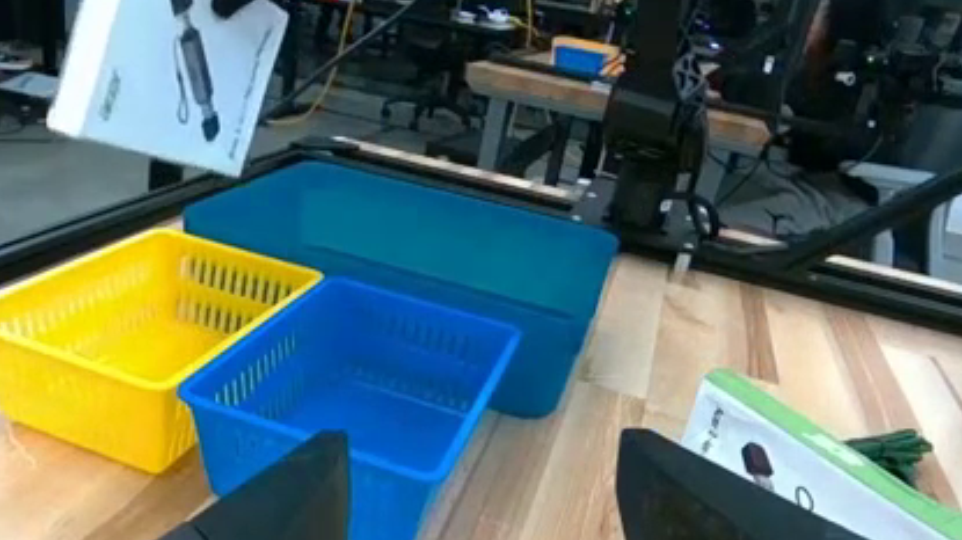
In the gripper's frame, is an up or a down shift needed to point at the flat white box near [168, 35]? up
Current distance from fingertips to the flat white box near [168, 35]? 0.257 m
